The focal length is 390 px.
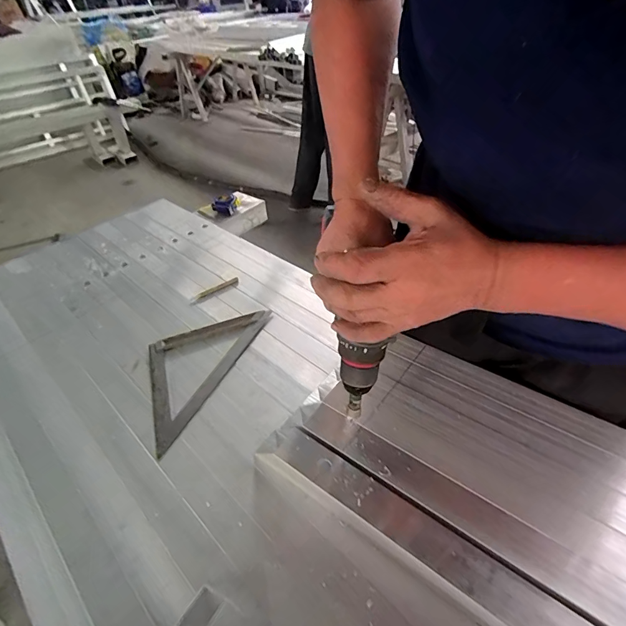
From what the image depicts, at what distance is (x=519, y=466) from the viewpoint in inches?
15.78

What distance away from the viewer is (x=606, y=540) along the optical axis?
0.347m

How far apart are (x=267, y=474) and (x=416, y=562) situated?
18.4 centimetres

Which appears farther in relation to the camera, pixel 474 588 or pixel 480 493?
pixel 480 493

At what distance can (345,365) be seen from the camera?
406 millimetres

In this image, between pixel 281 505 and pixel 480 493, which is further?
pixel 281 505

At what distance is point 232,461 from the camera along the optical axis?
0.474m

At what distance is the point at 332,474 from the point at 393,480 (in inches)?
2.50

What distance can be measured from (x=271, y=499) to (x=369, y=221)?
0.320m

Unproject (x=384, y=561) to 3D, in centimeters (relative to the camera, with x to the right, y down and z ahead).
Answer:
(7.1, 24.6, 38.6)

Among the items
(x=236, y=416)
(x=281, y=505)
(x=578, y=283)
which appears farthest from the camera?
(x=236, y=416)

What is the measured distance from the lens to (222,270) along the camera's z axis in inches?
30.88

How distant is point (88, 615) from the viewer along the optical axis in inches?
14.44

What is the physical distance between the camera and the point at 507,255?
29.7cm

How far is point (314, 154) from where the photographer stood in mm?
2165

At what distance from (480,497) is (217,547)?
27.1cm

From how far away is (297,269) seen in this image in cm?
76.1

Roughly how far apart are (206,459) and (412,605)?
26.7 cm

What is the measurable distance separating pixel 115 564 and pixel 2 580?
896 mm

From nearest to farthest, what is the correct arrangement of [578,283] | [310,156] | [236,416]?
[578,283] → [236,416] → [310,156]

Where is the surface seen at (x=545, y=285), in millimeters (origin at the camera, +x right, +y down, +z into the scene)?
(168, -20, 282)

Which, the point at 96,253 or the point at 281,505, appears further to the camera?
the point at 96,253

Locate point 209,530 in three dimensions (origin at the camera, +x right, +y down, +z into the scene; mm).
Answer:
(-111, 233, 417)
